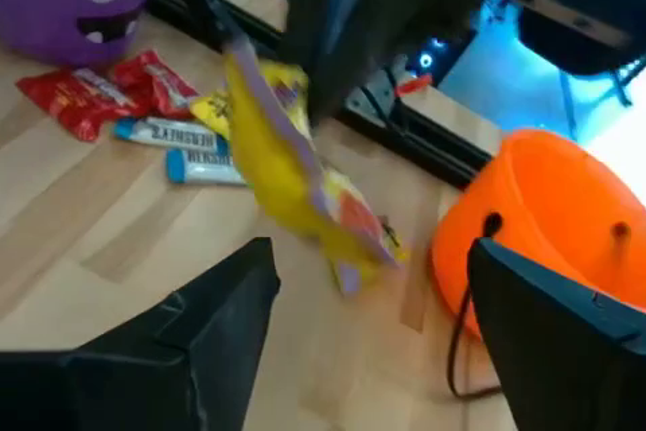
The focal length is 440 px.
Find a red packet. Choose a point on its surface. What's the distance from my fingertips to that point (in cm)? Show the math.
Where the fingertips would meet: pixel (381, 260), depth ~ 10.9 cm
Red packet: pixel (144, 76), depth ~ 38.8 cm
Forward = object depth - fingertip depth = 38.8 - 10.9 = 27.9 cm
Right of the fingertips ~ -18.3 cm
Down from the fingertips ~ -11.6 cm
Distance = sqrt(forward**2 + right**2 + down**2) = sqrt(27.9**2 + (-18.3)**2 + (-11.6)**2) = 35.3 cm
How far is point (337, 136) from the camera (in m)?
0.48
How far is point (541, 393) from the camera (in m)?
0.08
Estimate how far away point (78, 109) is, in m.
0.35
